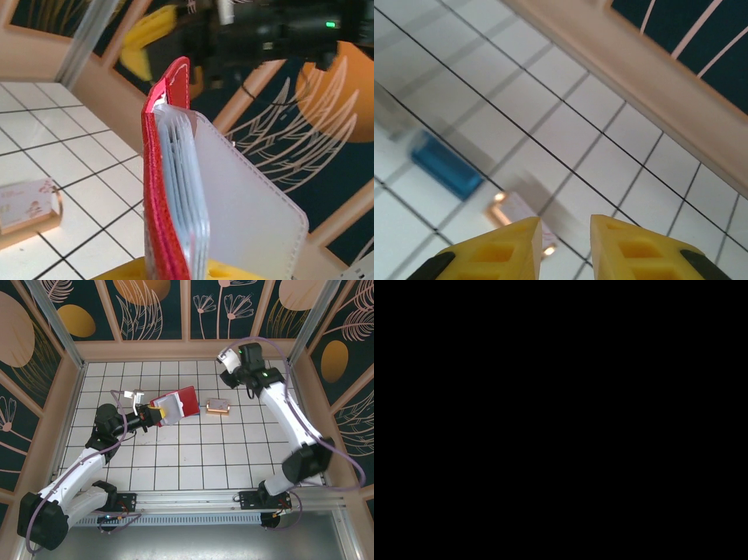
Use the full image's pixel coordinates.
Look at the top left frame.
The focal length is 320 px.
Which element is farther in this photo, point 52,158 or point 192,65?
point 52,158

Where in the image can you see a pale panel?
(251, 205)

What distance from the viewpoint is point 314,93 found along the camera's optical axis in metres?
0.717

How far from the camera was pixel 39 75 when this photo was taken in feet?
2.691

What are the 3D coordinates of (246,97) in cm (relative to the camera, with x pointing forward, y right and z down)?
(76.4, 13.8, -10.0)

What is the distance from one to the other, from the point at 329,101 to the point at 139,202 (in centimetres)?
46.0

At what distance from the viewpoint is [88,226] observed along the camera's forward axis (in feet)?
1.600

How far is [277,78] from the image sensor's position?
2.416ft

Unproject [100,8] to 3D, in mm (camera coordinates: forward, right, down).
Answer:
(820, -223, -339)

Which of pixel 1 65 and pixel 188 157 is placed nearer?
pixel 188 157

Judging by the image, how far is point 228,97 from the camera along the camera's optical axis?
77.8 cm

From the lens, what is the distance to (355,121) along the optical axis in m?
0.699

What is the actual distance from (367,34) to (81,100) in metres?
0.769

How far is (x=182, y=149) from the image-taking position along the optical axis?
0.078 metres

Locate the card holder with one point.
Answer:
(165, 205)

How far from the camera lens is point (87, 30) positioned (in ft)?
2.750

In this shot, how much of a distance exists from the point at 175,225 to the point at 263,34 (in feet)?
0.878

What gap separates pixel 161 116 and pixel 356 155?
28.50 inches

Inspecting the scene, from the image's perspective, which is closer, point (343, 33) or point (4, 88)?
point (343, 33)
